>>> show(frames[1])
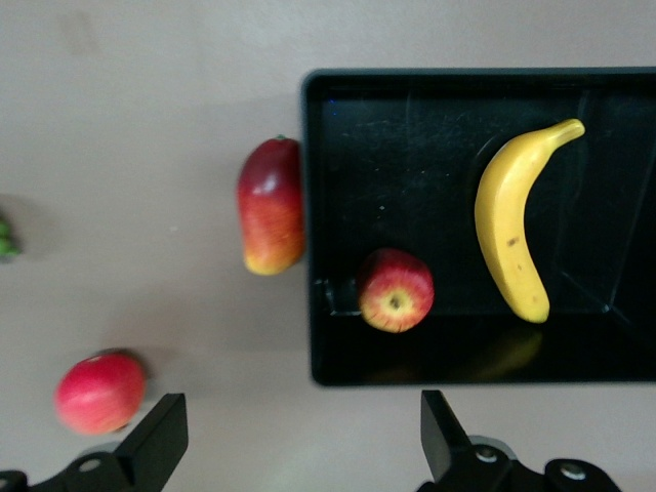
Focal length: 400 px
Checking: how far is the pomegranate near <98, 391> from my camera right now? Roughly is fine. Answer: The pomegranate near <98, 391> lies at roughly 15 inches from the camera.
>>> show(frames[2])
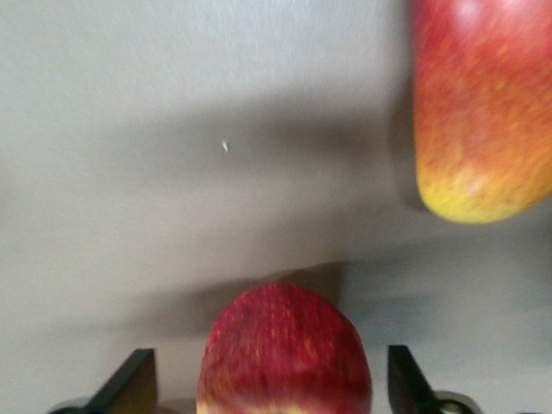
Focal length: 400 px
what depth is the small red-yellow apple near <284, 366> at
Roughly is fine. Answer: The small red-yellow apple near <284, 366> sits 5 inches from the camera.
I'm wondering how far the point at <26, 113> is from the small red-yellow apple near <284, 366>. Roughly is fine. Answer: distance from the small red-yellow apple near <284, 366> to the point at <26, 113> is roughly 6 inches
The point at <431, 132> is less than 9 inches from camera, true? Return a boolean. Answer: True
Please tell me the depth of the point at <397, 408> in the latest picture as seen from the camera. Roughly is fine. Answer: The point at <397, 408> in the latest picture sits 5 inches from the camera.
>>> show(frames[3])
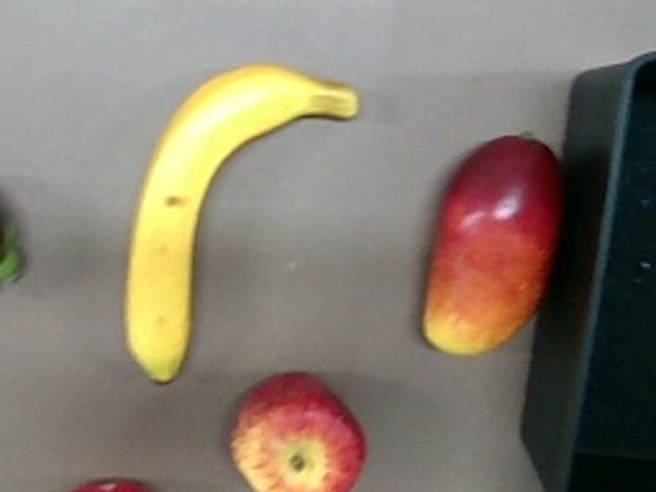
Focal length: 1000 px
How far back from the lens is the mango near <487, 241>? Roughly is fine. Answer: The distance from the camera to the mango near <487, 241> is 20 inches.
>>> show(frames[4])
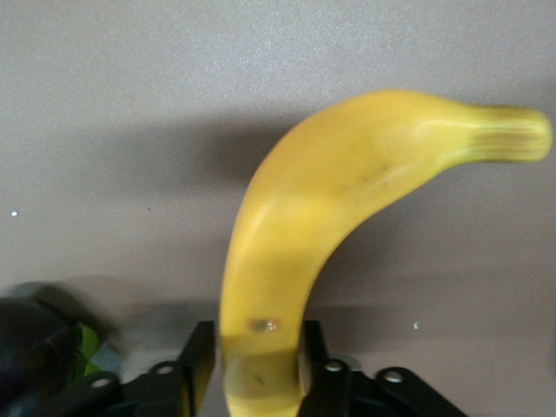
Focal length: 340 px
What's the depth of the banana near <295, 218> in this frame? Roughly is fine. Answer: From where the picture was taken, the banana near <295, 218> is about 4 inches away.
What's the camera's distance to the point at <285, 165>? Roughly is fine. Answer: Relative to the camera, the point at <285, 165> sits at a depth of 4 inches.
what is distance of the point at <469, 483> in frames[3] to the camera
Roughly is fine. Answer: From where the picture was taken, the point at <469, 483> in frames[3] is about 23 inches away.
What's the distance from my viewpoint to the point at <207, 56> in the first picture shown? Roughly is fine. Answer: Along the camera's viewing axis, the point at <207, 56> in the first picture shown is 13 inches out.
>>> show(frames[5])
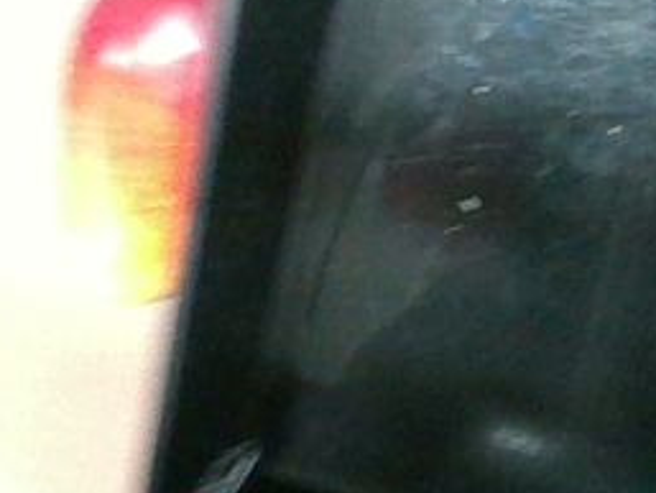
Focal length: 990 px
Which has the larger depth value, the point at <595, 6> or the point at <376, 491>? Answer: Between the point at <595, 6> and the point at <376, 491>, the object deeper in the scene is the point at <376, 491>.
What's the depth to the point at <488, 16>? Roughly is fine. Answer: The point at <488, 16> sits 12 inches from the camera.
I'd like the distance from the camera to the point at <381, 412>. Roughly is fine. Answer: In this image, the depth of the point at <381, 412> is roughly 14 inches.
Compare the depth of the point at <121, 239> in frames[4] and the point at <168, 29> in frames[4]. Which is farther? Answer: Between the point at <168, 29> in frames[4] and the point at <121, 239> in frames[4], the one that lies farther from the camera is the point at <121, 239> in frames[4].
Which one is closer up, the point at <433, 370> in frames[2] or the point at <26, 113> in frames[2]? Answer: Between the point at <26, 113> in frames[2] and the point at <433, 370> in frames[2], the nearer to the camera turns out to be the point at <26, 113> in frames[2].
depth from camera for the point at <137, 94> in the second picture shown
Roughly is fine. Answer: The camera sees the point at <137, 94> in the second picture shown at a depth of 6 inches.
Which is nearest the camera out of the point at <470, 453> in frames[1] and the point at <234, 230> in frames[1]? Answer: Between the point at <470, 453> in frames[1] and the point at <234, 230> in frames[1], the lens is nearest to the point at <470, 453> in frames[1].
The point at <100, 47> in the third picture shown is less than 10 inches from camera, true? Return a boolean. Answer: False
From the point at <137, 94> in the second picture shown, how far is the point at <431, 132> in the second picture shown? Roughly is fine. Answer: In the real scene, the point at <137, 94> in the second picture shown and the point at <431, 132> in the second picture shown are separated by 4 inches, point to point.
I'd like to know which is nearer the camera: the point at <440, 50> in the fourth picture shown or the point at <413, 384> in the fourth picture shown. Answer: Of the point at <440, 50> in the fourth picture shown and the point at <413, 384> in the fourth picture shown, the one in front from the camera's view is the point at <413, 384> in the fourth picture shown.
